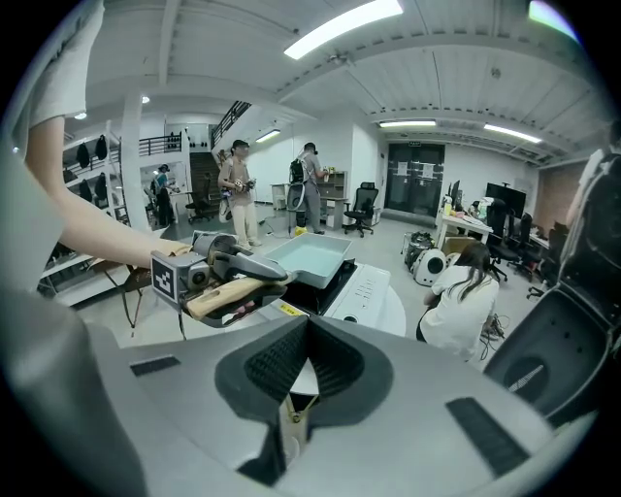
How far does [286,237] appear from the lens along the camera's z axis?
2.768 meters

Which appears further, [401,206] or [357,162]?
[401,206]

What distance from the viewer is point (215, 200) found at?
159.01 inches

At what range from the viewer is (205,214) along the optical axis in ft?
9.853

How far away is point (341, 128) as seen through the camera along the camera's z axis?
2659 mm

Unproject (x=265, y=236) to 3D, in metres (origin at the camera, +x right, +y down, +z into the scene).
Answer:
(-0.928, -0.165, 2.825)

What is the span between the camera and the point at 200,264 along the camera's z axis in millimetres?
155

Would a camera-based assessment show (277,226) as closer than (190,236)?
No

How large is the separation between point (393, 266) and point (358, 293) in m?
1.788

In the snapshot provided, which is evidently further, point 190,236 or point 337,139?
point 337,139

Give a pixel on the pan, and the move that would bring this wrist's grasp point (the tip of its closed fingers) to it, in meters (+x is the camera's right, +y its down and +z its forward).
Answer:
(311, 257), offset (0.007, -0.018, 0.283)

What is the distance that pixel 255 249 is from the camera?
2255mm

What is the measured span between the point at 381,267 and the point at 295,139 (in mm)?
3831

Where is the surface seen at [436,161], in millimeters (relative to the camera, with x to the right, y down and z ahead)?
(3748, -2510, 3264)

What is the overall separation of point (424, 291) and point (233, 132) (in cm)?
604.9

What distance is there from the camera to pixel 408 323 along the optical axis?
97.4 centimetres

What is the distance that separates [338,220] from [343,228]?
0.245m

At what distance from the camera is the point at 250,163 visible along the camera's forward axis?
16.436 feet
